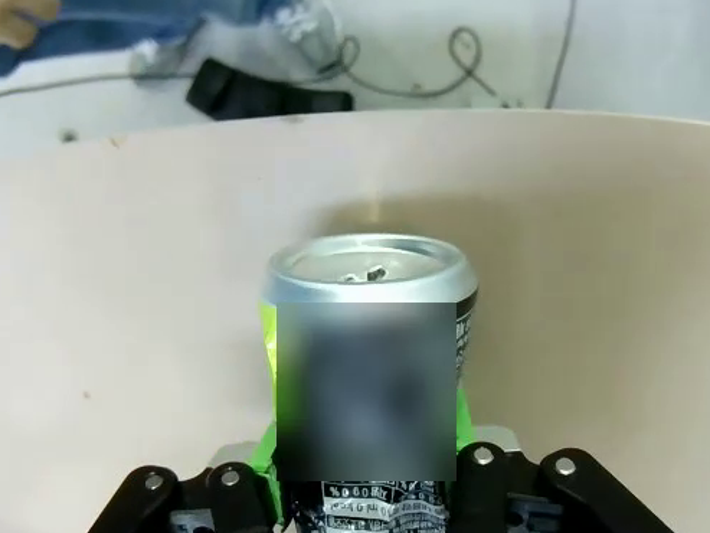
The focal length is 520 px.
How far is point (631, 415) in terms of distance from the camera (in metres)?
0.140

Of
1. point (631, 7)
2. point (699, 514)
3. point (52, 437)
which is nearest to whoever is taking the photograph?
point (699, 514)

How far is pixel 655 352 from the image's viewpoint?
0.438 feet

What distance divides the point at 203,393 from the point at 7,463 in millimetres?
132

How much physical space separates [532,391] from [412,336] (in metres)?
0.060

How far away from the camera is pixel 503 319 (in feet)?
0.464

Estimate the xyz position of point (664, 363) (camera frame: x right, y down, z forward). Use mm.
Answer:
(91, 28, 134)

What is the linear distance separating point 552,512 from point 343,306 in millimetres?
61

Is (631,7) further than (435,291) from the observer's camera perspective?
Yes

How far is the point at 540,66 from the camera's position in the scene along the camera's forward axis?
0.682m

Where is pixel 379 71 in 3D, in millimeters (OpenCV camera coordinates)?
(35, -284, 725)

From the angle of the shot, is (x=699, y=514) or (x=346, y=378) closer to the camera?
(x=346, y=378)

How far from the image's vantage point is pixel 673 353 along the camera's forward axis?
13.2 centimetres

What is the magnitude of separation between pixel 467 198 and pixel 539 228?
2.1cm

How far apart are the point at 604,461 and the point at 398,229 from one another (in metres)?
0.099

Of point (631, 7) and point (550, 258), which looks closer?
point (550, 258)

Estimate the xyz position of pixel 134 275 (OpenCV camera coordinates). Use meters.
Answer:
(-0.070, 0.003, 0.156)

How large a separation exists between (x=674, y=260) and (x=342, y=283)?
0.305 ft

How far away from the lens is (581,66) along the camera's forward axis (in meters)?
0.672

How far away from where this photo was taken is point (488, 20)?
67.6cm

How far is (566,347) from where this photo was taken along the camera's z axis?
5.49 inches

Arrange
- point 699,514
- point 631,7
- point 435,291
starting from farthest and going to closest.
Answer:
point 631,7 → point 699,514 → point 435,291

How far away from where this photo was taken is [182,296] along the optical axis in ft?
0.508
